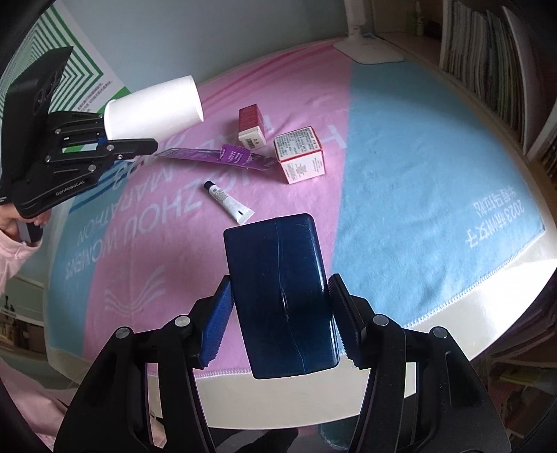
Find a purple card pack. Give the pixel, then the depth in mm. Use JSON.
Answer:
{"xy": [212, 157], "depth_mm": 262}

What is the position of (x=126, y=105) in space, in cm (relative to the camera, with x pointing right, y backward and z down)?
(-13.7, -13.0, -10.8)

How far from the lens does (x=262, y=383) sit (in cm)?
16.0

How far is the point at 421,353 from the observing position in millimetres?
58

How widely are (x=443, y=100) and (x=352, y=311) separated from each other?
0.36 metres

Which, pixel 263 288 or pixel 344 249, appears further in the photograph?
pixel 344 249

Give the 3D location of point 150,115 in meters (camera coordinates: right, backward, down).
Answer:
(-0.112, -0.140, -0.096)

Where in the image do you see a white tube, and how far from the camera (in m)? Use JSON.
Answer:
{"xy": [228, 202], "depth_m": 0.234}

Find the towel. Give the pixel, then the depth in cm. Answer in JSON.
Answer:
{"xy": [400, 167], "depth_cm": 20.2}

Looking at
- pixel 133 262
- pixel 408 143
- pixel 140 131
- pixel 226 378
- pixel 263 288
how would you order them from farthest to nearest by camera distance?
pixel 133 262 > pixel 408 143 > pixel 226 378 > pixel 140 131 > pixel 263 288

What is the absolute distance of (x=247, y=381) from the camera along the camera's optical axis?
6.45 inches

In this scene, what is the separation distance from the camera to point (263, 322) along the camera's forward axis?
10.1cm

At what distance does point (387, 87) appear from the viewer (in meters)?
0.26

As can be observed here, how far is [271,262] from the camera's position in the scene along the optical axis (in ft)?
0.35

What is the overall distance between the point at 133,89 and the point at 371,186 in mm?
615

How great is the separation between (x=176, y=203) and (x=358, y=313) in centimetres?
27.1

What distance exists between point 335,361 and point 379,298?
0.09 metres

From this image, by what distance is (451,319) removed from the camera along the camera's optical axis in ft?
0.44

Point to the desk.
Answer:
[487,314]

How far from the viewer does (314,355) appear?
0.316 feet

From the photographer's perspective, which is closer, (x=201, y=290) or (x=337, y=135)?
(x=201, y=290)

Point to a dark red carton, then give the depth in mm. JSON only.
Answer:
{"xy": [251, 124], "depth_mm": 248}

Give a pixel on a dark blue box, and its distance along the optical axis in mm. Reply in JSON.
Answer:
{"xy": [282, 296], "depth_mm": 103}
